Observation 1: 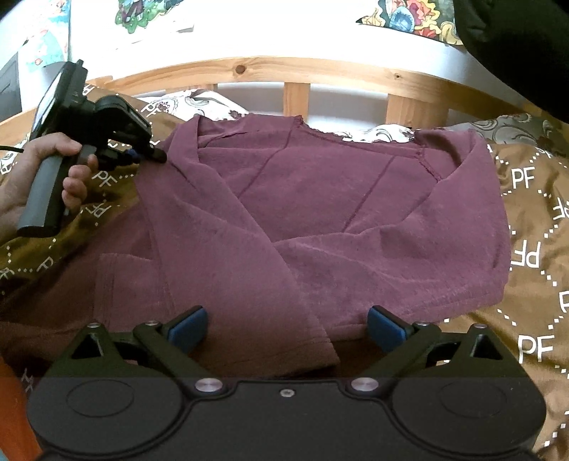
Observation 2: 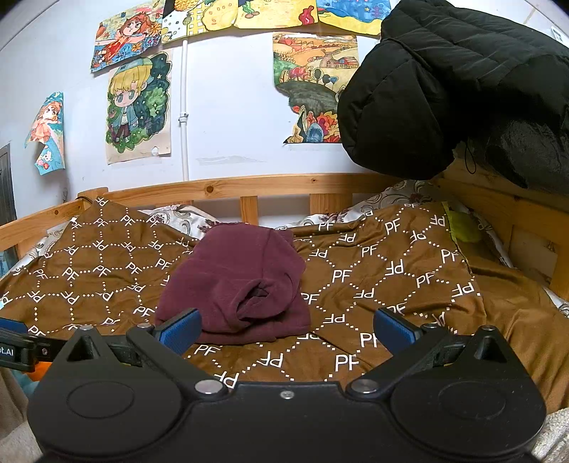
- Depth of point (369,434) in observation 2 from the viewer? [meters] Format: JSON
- {"result_m": 0.040}
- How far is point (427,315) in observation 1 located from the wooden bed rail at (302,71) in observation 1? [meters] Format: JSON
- {"result_m": 0.437}
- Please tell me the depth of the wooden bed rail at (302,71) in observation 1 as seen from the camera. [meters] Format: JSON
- {"result_m": 0.404}
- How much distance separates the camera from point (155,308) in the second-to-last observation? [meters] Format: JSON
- {"result_m": 0.179}
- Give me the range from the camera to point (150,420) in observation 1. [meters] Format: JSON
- {"result_m": 0.039}
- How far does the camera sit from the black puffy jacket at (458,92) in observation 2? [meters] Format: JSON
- {"result_m": 0.314}
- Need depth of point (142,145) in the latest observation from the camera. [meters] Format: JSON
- {"result_m": 0.719}
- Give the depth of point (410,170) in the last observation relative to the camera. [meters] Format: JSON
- {"result_m": 0.469}
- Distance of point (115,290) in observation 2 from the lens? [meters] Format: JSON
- {"result_m": 0.436}
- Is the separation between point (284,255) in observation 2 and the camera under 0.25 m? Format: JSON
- {"result": false}
